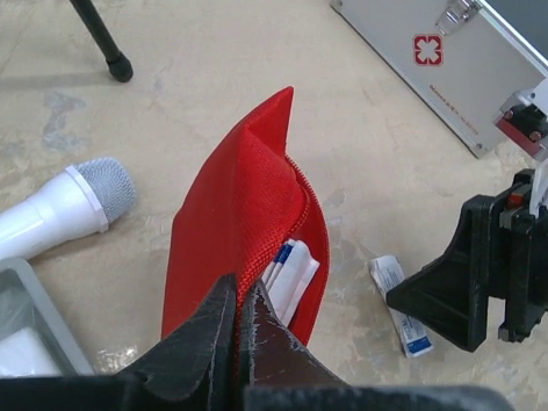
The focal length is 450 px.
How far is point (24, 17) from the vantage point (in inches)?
15.05

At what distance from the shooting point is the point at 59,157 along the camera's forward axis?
13.29 inches

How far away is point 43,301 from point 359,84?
0.377 m

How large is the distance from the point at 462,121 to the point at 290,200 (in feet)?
1.352

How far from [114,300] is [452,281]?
0.228 m

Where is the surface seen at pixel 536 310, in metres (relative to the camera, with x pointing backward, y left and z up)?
(-0.289, -0.168, -0.067)

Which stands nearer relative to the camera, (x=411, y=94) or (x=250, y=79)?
(x=250, y=79)

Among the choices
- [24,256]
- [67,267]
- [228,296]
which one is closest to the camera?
[228,296]

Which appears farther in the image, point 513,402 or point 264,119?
point 513,402

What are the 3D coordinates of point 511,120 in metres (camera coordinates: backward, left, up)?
(-0.267, -0.139, 0.050)

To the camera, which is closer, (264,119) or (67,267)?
(264,119)

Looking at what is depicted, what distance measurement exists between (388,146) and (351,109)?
2.13 inches

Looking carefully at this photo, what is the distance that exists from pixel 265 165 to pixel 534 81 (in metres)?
0.375

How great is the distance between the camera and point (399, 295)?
33.9 centimetres

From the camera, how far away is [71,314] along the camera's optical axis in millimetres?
292

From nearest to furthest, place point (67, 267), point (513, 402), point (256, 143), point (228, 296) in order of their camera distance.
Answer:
point (228, 296) → point (256, 143) → point (67, 267) → point (513, 402)

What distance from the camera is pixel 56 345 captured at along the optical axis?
256 millimetres

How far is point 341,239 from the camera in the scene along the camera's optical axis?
394 millimetres

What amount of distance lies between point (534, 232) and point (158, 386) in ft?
0.855

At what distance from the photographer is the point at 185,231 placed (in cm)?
19.0

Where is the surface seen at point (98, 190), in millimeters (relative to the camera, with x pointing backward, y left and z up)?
(-288, 113, 9)

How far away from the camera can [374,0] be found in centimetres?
49.6

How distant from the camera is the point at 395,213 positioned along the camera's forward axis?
42.9 centimetres
